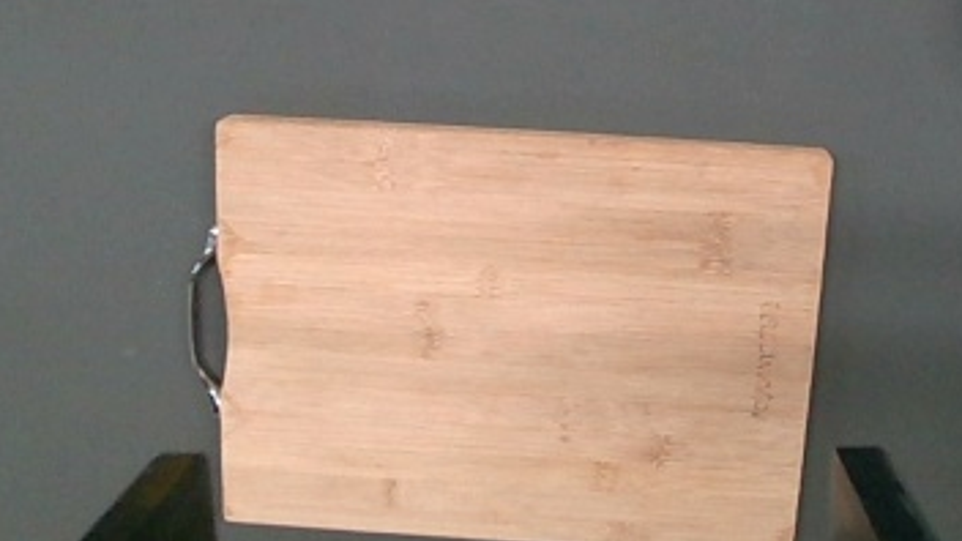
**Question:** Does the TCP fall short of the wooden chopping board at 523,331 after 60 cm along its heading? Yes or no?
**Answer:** no

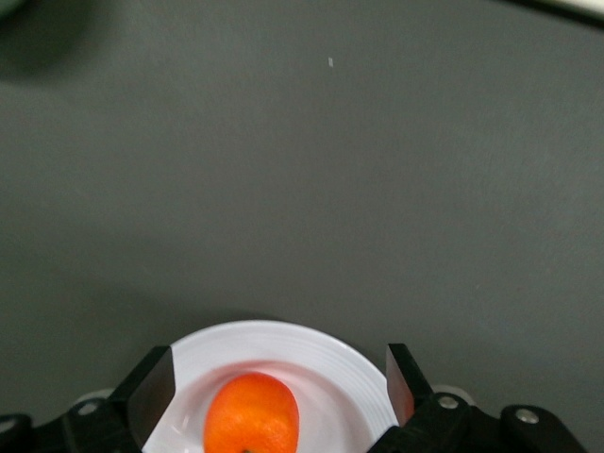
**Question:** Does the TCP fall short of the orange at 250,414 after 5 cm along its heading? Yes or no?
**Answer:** yes

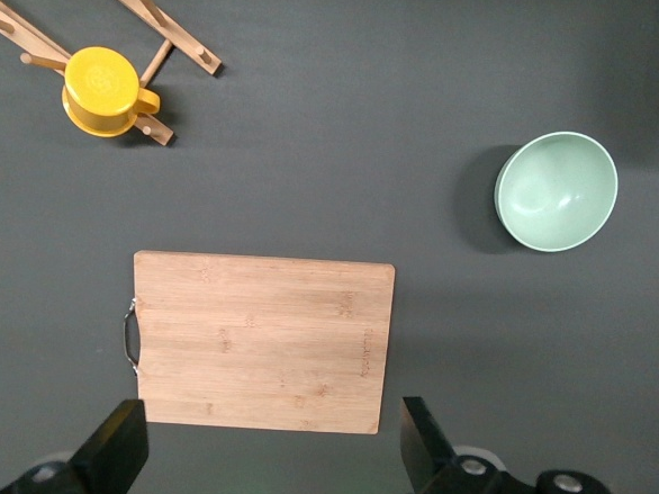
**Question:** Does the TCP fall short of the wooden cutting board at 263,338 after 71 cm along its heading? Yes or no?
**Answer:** no

